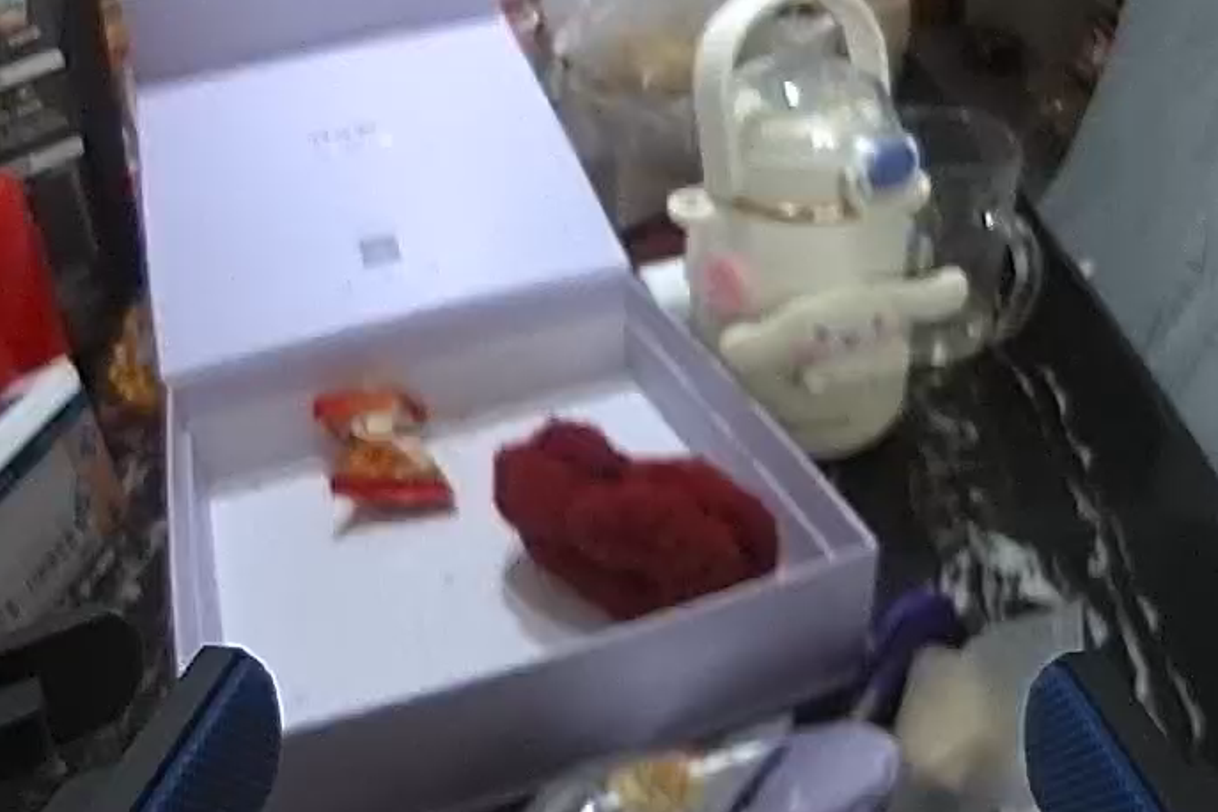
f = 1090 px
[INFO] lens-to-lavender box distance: 53 cm
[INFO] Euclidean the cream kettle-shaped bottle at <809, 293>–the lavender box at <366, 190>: 24 cm
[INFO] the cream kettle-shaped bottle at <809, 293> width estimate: 10 cm
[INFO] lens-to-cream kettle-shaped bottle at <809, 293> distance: 42 cm
